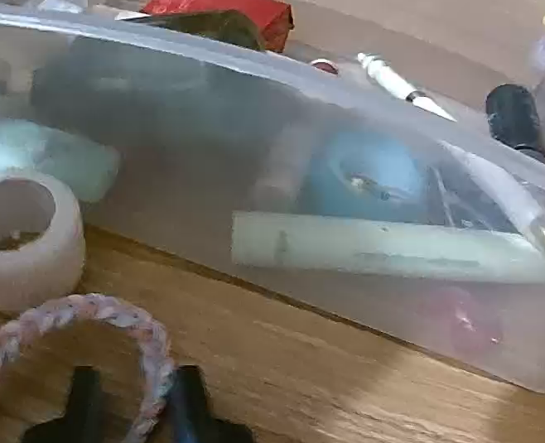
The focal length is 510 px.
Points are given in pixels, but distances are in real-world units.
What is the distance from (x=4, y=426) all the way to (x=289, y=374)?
7.7cm

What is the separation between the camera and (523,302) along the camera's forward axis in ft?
0.401

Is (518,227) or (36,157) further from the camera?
(36,157)

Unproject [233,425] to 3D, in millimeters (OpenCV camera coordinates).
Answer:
(-7, 41, 99)

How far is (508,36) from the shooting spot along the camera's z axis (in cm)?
22.0

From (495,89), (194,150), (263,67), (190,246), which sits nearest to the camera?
(263,67)

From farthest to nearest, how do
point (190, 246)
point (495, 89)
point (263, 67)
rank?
point (495, 89), point (190, 246), point (263, 67)

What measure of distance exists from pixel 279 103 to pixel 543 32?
0.621 ft

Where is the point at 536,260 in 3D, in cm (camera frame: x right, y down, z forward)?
(6.4, 0.8, 11.1)

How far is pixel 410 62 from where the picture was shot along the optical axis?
24.6 centimetres

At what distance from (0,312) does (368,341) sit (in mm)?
108

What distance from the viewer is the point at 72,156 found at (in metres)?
0.131

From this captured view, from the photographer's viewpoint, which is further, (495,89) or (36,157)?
(495,89)

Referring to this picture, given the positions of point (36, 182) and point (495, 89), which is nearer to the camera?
point (36, 182)

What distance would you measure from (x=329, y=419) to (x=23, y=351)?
0.279ft

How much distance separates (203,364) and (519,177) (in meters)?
0.092

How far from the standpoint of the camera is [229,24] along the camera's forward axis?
0.139 metres

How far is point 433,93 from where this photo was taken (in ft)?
0.825

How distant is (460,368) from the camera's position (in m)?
0.150

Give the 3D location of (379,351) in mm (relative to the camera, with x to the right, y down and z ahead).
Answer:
(33, 37, 148)

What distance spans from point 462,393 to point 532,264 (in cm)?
5.2

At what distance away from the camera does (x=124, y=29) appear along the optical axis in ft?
0.318

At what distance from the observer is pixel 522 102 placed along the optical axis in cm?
21.1
